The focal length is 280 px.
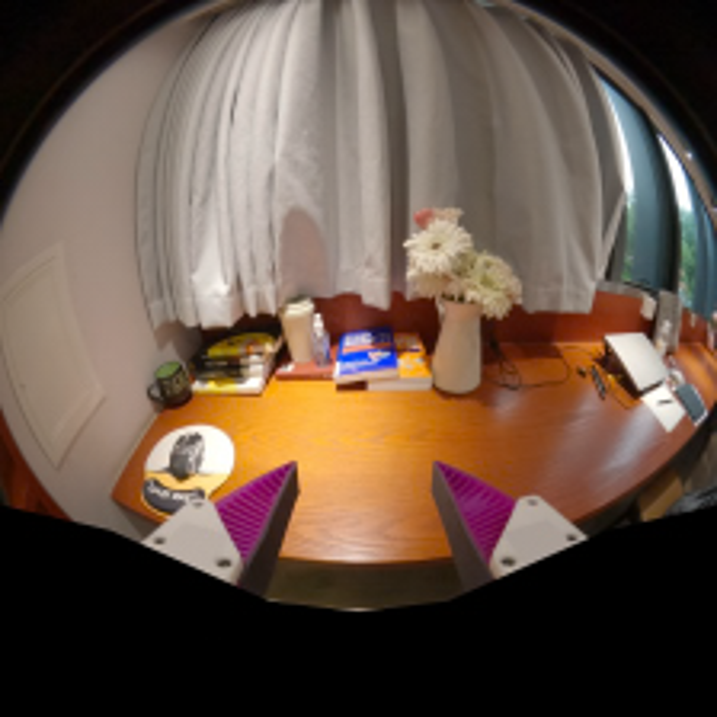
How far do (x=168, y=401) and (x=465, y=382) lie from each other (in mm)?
744

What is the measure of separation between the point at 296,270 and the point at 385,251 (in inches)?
8.37

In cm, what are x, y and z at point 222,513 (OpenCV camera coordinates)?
(-5.6, 6.4, 9.1)

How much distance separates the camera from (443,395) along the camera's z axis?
620 millimetres

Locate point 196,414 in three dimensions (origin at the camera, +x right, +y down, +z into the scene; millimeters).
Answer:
(-401, 141, 599)

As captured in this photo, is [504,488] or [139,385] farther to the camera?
[139,385]

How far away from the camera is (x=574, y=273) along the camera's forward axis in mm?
551

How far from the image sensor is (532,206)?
1.528ft

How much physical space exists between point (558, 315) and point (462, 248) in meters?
0.568

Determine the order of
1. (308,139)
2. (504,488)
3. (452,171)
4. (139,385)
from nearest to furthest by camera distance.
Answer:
(504,488)
(308,139)
(452,171)
(139,385)

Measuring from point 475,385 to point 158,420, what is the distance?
2.627 ft

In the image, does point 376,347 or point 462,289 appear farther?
point 376,347

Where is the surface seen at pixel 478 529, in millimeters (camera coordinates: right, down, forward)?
(44, 64, 83)

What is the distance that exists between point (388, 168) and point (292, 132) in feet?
0.709

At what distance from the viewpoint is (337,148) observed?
54.6 cm

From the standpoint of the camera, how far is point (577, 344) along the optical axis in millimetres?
771

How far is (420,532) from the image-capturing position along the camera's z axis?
13.64 inches

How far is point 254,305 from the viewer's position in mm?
585

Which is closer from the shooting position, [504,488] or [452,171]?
[504,488]

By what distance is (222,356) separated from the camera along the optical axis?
0.681 m

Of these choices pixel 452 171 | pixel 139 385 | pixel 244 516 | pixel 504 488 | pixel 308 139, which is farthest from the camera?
pixel 139 385

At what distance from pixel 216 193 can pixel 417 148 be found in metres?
0.437

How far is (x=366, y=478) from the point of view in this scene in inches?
17.49
